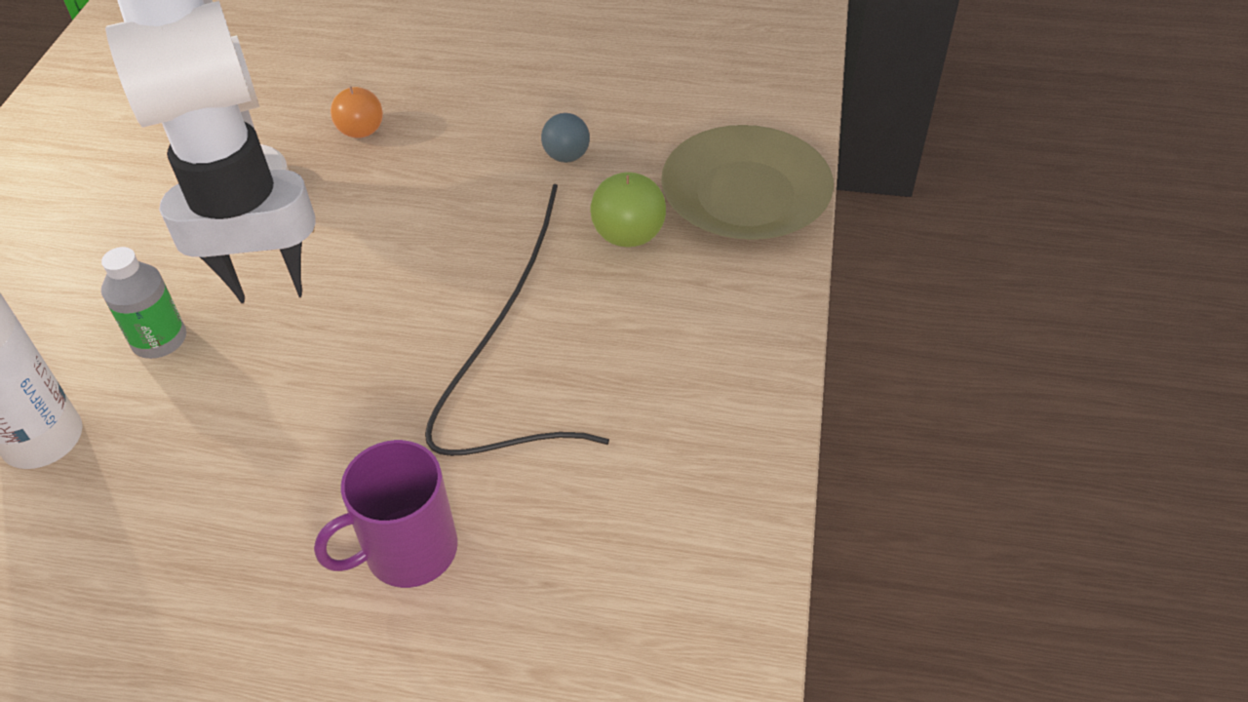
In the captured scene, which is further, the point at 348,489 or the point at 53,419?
the point at 53,419

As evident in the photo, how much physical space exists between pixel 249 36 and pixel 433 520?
2.861 ft

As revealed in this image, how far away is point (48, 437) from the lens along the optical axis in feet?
3.380

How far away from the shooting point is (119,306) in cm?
107.3

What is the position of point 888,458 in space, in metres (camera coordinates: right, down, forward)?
(0.424, 0.173, 1.798)

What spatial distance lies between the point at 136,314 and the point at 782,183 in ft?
2.291

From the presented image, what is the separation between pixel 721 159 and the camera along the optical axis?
1.306 metres

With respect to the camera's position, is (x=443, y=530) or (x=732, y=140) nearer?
(x=443, y=530)

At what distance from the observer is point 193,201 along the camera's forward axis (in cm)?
89.7

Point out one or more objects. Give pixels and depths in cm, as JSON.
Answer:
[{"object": "plate", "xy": [747, 181], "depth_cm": 128.4}]

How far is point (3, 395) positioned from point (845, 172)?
62.37 inches

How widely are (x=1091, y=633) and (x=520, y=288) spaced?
0.998 metres

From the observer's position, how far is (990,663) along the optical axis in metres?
1.573

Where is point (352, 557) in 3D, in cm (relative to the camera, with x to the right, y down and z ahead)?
(-22.9, 17.4, 94.9)

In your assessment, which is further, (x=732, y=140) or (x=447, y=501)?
(x=732, y=140)

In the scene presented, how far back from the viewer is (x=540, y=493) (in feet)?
3.350

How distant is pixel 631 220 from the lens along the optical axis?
1.171m

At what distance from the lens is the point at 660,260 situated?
121.0 centimetres
